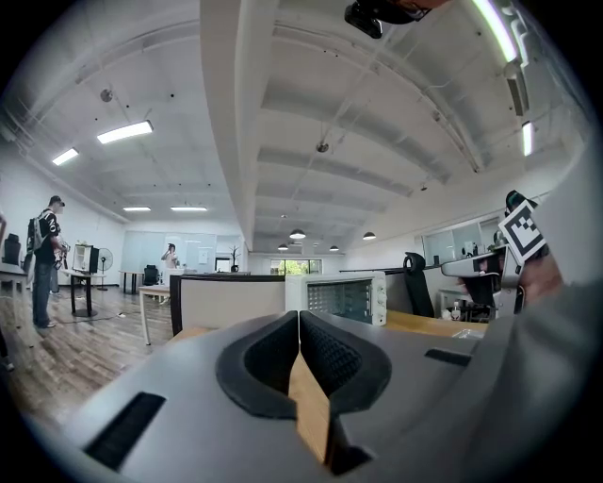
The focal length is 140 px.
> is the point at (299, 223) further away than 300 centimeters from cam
Yes.
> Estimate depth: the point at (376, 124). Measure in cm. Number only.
201.3
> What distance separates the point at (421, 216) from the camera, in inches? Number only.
158.5
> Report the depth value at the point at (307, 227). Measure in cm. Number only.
603.0
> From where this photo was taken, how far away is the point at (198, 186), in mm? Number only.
3827
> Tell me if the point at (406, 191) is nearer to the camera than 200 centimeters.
No.
